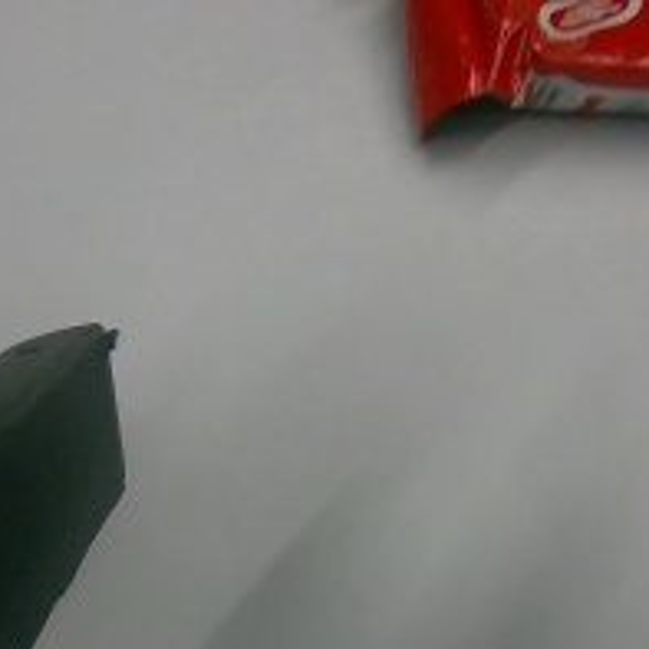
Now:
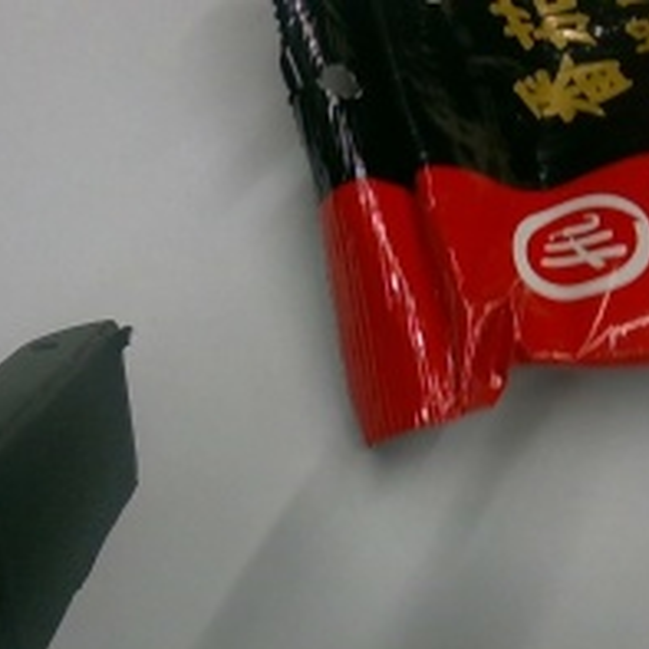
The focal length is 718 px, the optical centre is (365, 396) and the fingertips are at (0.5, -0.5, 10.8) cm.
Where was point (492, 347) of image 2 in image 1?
[516, 51]
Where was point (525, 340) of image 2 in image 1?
[542, 50]
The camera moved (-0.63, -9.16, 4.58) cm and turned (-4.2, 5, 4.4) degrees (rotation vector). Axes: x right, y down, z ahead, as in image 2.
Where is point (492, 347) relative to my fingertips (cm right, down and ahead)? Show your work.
In image 1: (516, 51)
Lens distortion: small
Without the rotation = (516, 51) rotated by (4.2, -5, -4.4) degrees = (427, -20)
Shift in y = -20 - 347 = -367 px
Pixels from centre = -20 - 396 = -416 px
Depth = (focal length * move down - pixels from centre * move ahead) / shift = (718 * (-9.16) - (-416) * 4.58) / (-367) = (-6576.88 - (-1905.28)) / (-367) = -4671.6 / (-367) = 12.7 cm
Right of the camera = (x - centre x) * depth / focal length = (492 - 365) * 12.7 / 718 = 2.2 cm
Down from the camera = (y - centre y) * depth / focal length = (347 - 396) * 12.7 / 718 = -0.9 cm
From the fingertips = (right, down, depth) - fingertips = (2.2, -0.9, 12.7) - (0.5, -0.5, 10.8) = (1.7, -0.4, 1.9) cm
Would closing now pinch that exact spot? no
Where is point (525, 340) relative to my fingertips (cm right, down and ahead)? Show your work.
In image 1: (542, 50)
Lens distortion: small
Without the rotation = (542, 50) rotated by (4.2, -5, -4.4) degrees = (453, -22)
Shift in y = -22 - 340 = -362 px
Pixels from centre = -22 - 396 = -418 px
Depth = (focal length * move down - pixels from centre * move ahead) / shift = (718 * (-9.16) - (-418) * 4.58) / (-362) = (-6576.88 - (-1914.44)) / (-362) = -4662.44 / (-362) = 12.9 cm
Right of the camera = (x - centre x) * depth / focal length = (525 - 365) * 12.9 / 718 = 2.9 cm
Down from the camera = (y - centre y) * depth / focal length = (340 - 396) * 12.9 / 718 = -1.0 cm
From the fingertips = (right, down, depth) - fingertips = (2.9, -1.0, 12.9) - (0.5, -0.5, 10.8) = (2.4, -0.5, 2.1) cm
Would closing now pinch that exact spot? no
